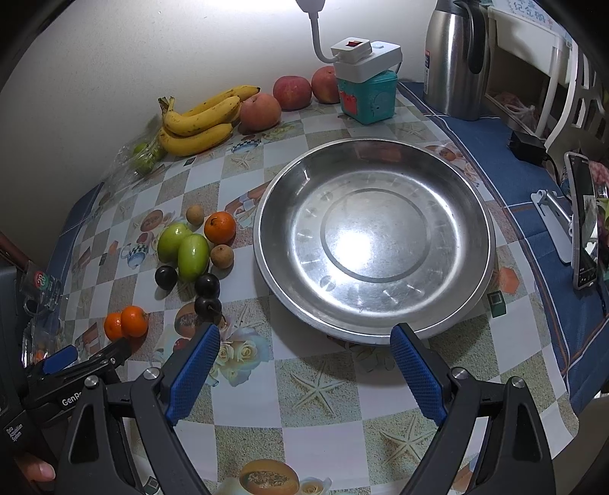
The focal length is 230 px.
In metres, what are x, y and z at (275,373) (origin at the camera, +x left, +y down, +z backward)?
(0.024, 0.096, -0.185)

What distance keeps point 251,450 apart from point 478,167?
1.405 feet

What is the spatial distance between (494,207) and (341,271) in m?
0.212

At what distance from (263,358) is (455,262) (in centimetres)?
20.1

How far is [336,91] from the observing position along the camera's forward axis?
1.122ft

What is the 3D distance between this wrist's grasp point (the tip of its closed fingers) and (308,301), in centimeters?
6.8

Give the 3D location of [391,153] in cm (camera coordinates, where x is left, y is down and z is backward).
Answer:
(-10.7, -13.2, -24.7)

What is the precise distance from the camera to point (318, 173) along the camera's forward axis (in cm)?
26.5

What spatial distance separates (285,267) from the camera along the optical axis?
216 millimetres

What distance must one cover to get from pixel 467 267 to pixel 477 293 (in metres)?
0.038

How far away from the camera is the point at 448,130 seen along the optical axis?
28.5 centimetres

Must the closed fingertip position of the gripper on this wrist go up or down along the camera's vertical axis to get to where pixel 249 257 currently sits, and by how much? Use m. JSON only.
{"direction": "up", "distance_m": 0.041}

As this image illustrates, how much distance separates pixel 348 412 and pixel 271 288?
0.122m

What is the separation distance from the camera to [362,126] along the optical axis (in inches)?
12.47

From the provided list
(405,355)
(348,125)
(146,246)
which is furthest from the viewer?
(348,125)

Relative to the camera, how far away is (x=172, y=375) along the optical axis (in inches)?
2.70

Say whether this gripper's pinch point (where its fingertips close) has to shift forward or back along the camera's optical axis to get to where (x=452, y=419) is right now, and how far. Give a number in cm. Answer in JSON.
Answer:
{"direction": "back", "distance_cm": 8.2}

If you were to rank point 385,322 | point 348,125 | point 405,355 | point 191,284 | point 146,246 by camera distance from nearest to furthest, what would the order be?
point 405,355, point 385,322, point 191,284, point 146,246, point 348,125

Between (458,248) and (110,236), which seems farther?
(110,236)

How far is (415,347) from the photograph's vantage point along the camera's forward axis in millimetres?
85

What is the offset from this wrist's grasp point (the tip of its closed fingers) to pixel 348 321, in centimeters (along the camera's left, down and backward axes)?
(-3.5, 1.2, -5.4)

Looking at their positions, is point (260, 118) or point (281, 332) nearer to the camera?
point (281, 332)

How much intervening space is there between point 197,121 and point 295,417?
45.4 centimetres

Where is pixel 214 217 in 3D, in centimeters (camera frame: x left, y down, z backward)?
(9.7, -4.8, -23.9)

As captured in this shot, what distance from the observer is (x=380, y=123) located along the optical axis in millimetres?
316

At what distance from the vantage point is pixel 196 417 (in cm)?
17.3

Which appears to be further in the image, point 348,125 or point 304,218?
point 348,125
